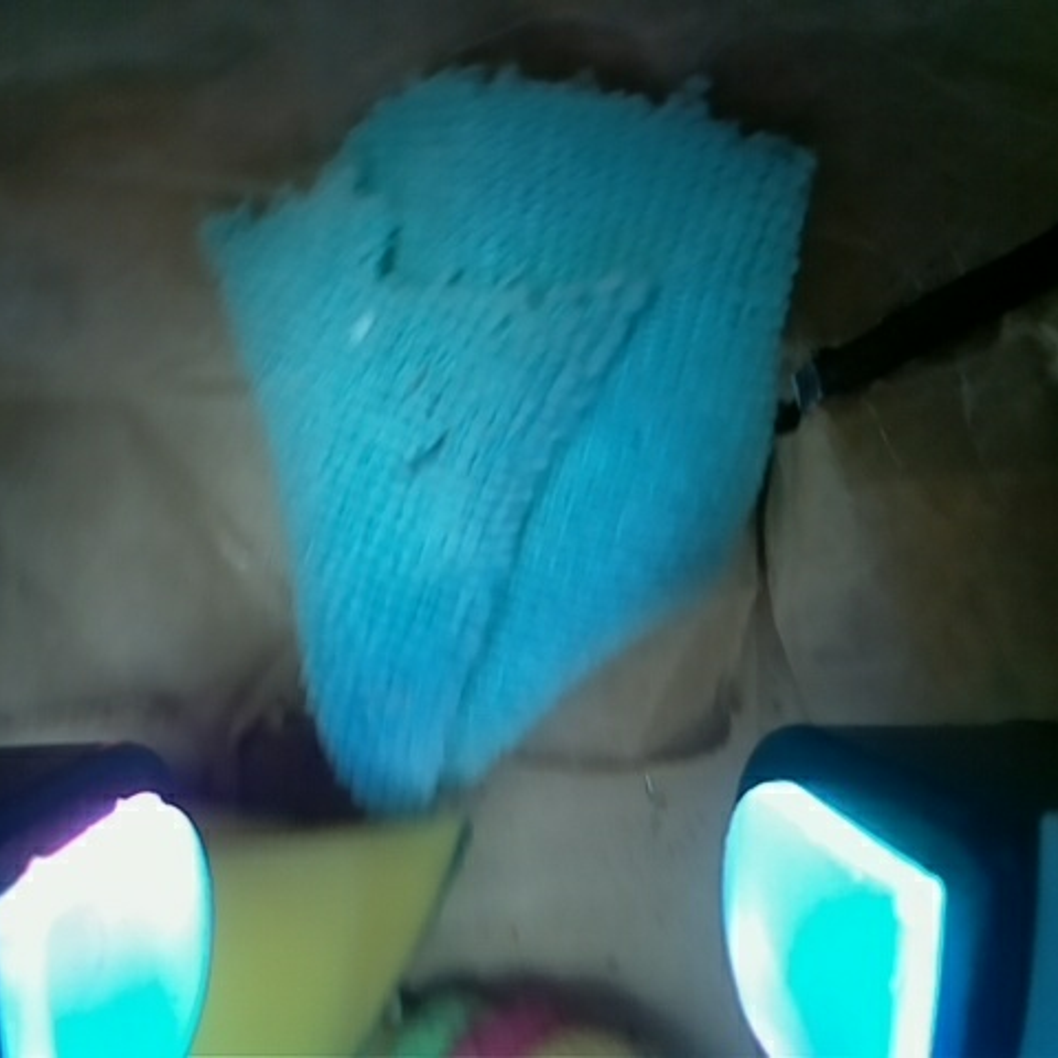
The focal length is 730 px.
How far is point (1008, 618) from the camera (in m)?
0.080
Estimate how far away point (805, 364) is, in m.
0.096
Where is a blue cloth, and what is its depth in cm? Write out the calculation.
Position in the image: (505, 329)
Edge pixels: (480, 75), (610, 654)
Apparent span = √((610 - 480)² + (654 - 75)²) = 593 px
Physical span ≈ 6.2 cm
Depth = focal length · physical span / apparent span = 730 · 6.2 / 593 = 7.6 cm
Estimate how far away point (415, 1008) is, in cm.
10.4
